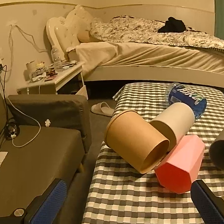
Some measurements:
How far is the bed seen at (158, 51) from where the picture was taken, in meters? 1.184 m
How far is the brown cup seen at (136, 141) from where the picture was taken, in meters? 0.226 m
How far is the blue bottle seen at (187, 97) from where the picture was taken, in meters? 0.346 m
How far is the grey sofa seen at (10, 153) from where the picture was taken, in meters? 0.627 m
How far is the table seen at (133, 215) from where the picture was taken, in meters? 0.185 m
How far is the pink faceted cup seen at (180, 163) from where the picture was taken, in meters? 0.186 m
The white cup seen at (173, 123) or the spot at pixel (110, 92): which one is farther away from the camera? the spot at pixel (110, 92)
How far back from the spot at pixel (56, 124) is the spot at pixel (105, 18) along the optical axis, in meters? 1.650 m
